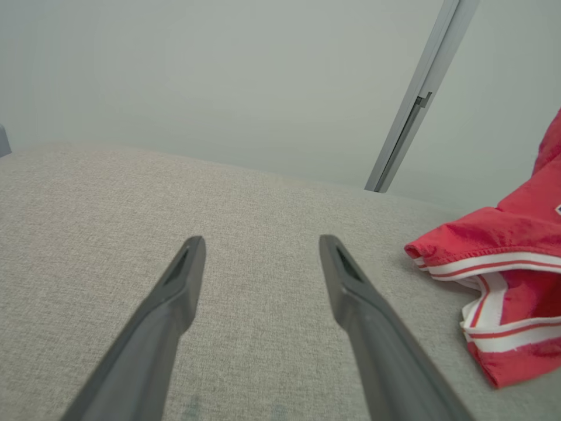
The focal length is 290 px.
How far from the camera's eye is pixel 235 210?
12.03 inches

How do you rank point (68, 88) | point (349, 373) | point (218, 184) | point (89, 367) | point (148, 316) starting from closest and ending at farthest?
point (148, 316) < point (89, 367) < point (349, 373) < point (218, 184) < point (68, 88)

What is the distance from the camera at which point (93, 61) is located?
0.581 meters

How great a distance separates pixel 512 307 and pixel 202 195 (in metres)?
0.294

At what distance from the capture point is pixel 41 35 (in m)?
0.549

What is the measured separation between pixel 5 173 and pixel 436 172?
0.822 metres

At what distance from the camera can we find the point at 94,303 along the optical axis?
185mm

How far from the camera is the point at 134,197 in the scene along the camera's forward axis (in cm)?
29.1

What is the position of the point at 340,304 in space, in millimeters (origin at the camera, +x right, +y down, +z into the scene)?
(16, 26, 80)

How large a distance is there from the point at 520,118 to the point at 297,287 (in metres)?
0.733

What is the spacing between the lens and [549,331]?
0.638 feet

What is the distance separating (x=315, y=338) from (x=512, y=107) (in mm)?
738

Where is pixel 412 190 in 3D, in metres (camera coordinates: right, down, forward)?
(0.344, -0.052, 0.766)

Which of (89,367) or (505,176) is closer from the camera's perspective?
(89,367)

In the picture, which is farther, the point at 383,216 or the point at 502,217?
the point at 383,216

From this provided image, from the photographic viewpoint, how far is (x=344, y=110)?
2.123ft

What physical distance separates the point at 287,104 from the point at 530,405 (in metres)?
0.597

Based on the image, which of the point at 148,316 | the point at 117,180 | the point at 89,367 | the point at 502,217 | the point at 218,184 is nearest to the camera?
the point at 148,316

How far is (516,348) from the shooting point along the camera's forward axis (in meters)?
0.198

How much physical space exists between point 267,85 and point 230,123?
0.119 m

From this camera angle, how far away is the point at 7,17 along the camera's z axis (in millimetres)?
526

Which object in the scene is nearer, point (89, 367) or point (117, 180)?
point (89, 367)

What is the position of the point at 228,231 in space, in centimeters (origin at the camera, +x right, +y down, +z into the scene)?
(-4.9, 2.0, 27.2)
